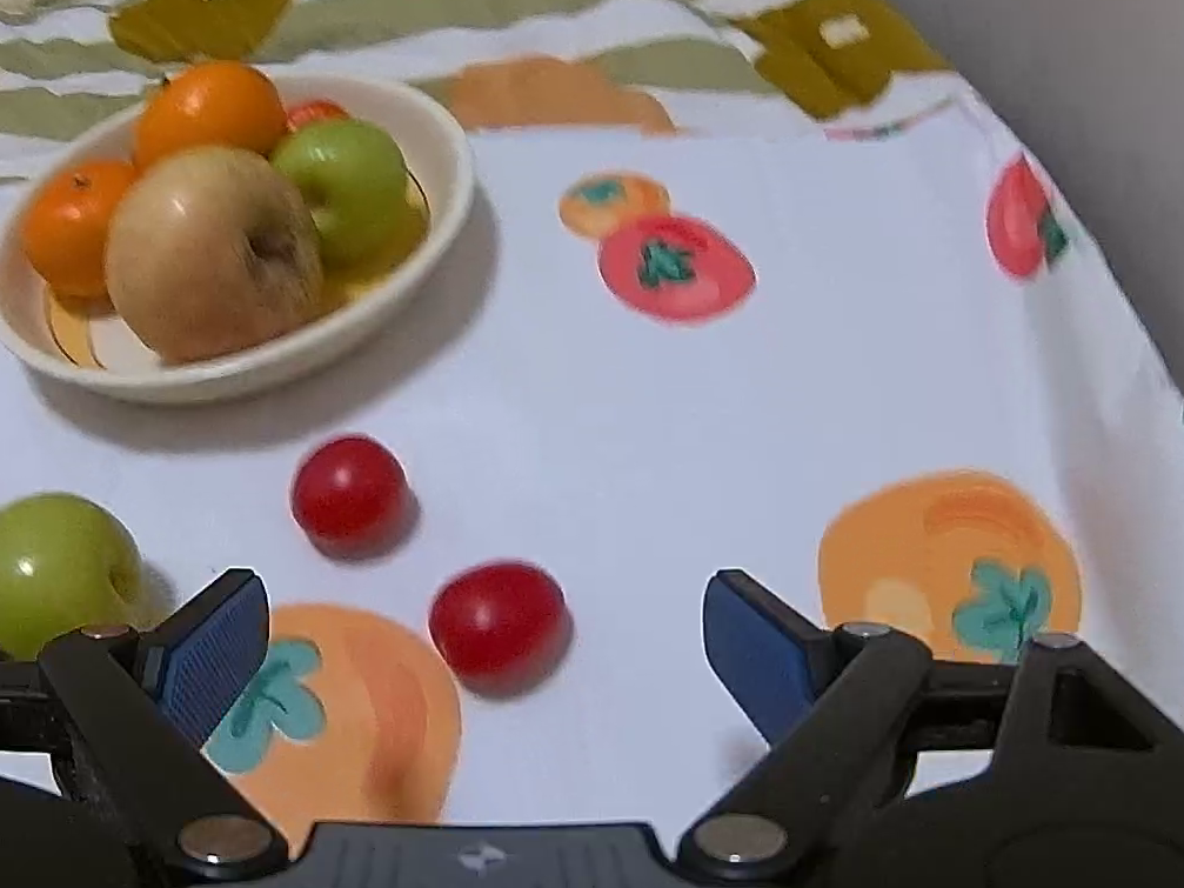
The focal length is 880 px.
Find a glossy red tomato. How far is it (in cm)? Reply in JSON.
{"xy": [495, 621], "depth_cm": 20.7}
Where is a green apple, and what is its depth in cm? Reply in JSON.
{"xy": [345, 165], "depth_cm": 29.7}
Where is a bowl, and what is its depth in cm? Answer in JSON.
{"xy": [442, 175], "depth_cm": 33.4}
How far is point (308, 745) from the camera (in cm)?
20.8
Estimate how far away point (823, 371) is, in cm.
28.1
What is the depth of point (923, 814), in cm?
5.5
